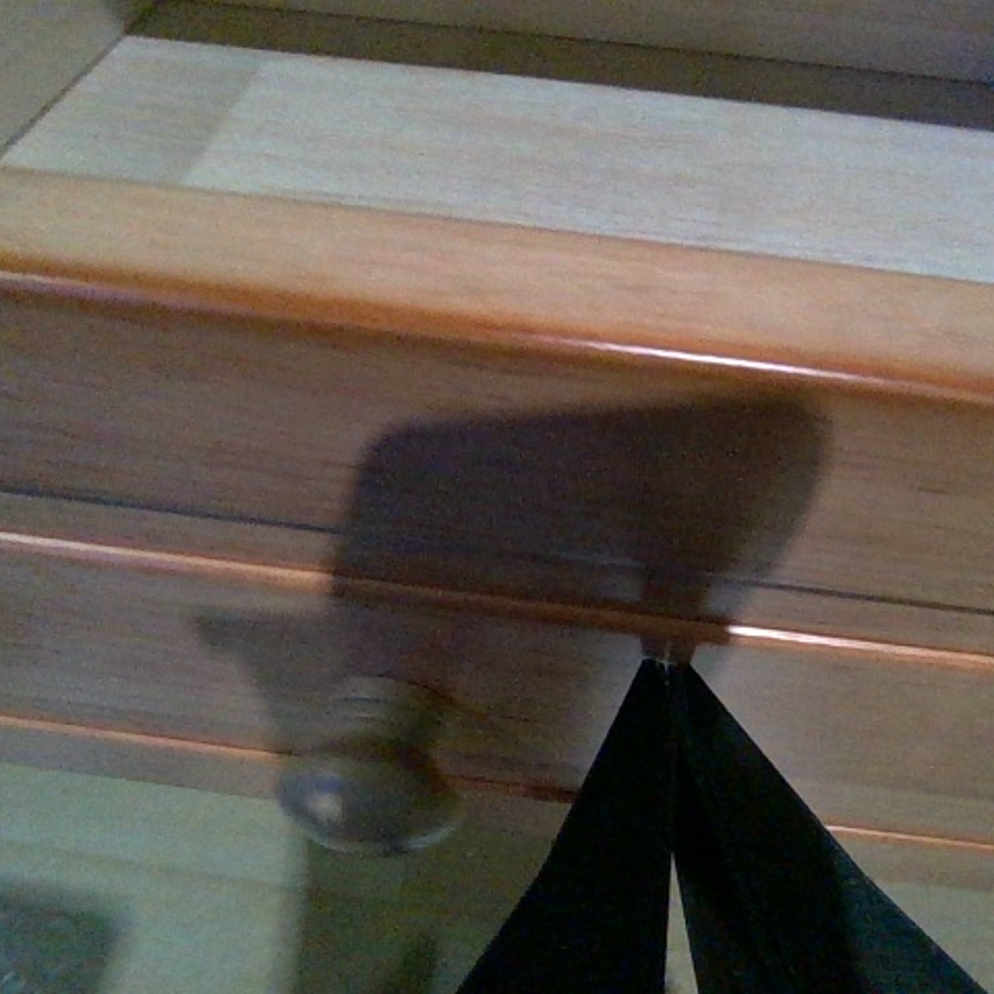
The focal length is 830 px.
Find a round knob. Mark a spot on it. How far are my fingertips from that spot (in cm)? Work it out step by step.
Where the fingertips would meet: at (657, 692), depth ~ 10.0 cm
Round knob: at (367, 787), depth ~ 10.2 cm
Forward = object depth - fingertip depth = 10.2 - 10.0 = 0.2 cm
Right of the fingertips ~ -3.6 cm
Down from the fingertips ~ 1.3 cm
Straight-line distance = sqrt(forward**2 + right**2 + down**2) = sqrt(0.2**2 + (-3.6)**2 + 1.3**2) = 3.8 cm
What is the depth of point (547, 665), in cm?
10.1
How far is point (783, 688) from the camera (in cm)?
9.9
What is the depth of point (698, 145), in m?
0.271
